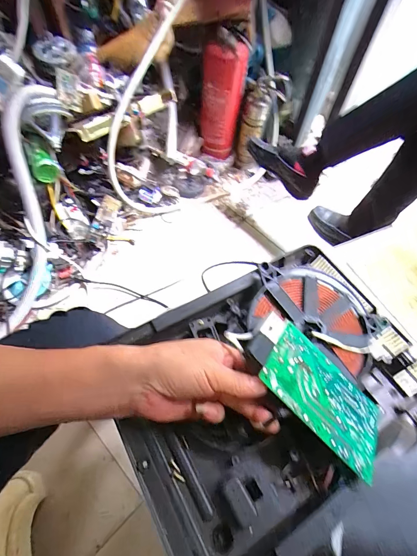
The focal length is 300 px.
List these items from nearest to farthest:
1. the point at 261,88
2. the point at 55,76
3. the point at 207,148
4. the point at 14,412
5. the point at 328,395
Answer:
the point at 14,412, the point at 328,395, the point at 55,76, the point at 261,88, the point at 207,148

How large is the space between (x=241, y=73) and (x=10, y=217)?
0.898 metres

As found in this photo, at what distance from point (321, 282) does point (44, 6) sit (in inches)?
46.95

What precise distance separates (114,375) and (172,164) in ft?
3.383

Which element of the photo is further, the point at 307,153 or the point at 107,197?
the point at 107,197

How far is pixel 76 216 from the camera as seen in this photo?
1.016 meters

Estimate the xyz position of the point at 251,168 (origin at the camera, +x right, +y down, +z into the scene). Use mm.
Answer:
(183, -467, 1279)

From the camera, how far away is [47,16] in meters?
0.951

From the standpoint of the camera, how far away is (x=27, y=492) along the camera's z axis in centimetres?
64.1

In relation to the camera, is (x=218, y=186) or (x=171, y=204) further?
(x=218, y=186)

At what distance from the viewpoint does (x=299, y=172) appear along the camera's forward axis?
2.956ft

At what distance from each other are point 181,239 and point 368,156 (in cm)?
90.1

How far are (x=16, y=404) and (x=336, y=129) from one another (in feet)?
3.074

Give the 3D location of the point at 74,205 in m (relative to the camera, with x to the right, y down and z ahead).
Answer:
(-0.453, -0.246, 1.021)

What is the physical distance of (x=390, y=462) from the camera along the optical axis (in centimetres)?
31.4

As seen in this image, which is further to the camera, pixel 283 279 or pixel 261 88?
pixel 261 88

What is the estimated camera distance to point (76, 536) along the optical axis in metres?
0.656

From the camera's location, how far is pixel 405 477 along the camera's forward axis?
0.318 metres

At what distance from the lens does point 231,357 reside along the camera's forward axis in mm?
319

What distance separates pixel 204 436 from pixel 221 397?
4.6 centimetres

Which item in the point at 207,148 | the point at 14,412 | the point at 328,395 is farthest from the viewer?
the point at 207,148

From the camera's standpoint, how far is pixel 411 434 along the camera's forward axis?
1.108ft

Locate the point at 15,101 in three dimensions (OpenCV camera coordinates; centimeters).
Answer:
(-53.5, -48.9, 83.7)
